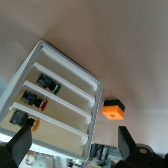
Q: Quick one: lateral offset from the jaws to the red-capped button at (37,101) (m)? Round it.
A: Something like 0.14 metres to the left.
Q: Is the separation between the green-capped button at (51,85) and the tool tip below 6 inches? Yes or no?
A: no
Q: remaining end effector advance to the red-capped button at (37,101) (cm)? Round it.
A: 29 centimetres from the fingertips.
